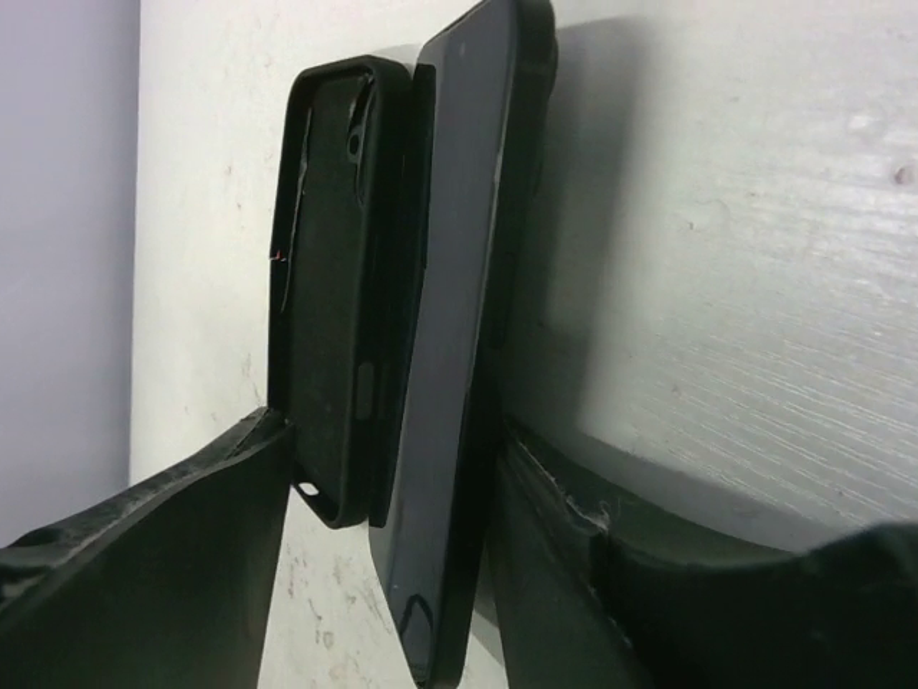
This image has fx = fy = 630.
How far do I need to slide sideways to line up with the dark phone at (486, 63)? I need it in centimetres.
1.9 cm to the right.
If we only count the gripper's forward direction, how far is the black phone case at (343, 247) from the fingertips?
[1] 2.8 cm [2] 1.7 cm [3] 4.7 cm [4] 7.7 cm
4
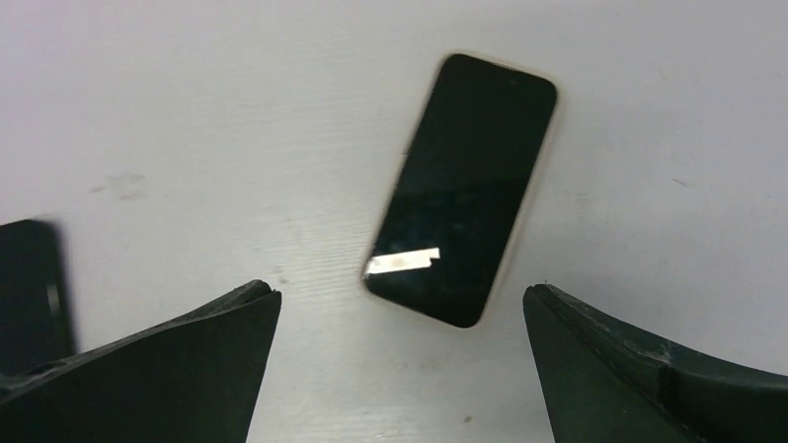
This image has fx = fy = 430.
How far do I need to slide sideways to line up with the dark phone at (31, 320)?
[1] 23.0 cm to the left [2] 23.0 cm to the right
1
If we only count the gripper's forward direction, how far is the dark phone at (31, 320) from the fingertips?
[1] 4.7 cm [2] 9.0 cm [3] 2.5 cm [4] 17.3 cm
1
